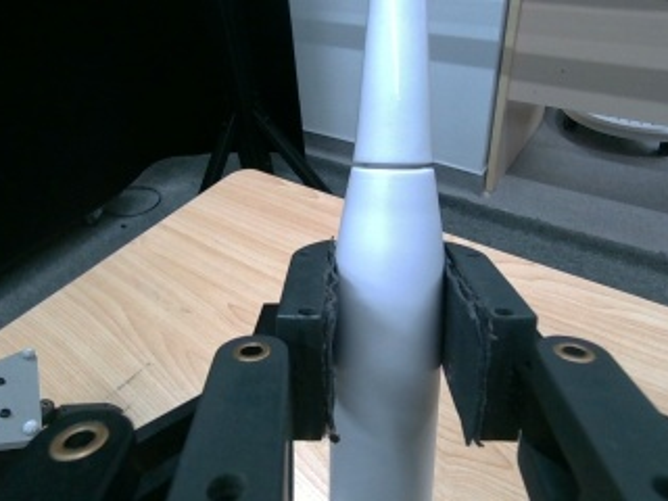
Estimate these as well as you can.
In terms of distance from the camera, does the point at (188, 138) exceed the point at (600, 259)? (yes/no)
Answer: Yes
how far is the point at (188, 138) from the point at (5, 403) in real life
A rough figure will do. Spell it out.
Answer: One thousand five hundred seventeen millimetres
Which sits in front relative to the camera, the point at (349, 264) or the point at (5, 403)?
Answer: The point at (349, 264)
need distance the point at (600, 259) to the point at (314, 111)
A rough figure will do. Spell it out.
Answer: One thousand forty-eight millimetres
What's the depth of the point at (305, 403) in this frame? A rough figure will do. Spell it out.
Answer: Seventy-seven millimetres
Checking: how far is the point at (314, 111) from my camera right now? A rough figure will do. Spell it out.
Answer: One thousand six hundred forty-three millimetres
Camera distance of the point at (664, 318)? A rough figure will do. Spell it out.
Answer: Three hundred forty-six millimetres
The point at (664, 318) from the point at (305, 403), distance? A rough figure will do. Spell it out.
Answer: Three hundred seventy-eight millimetres
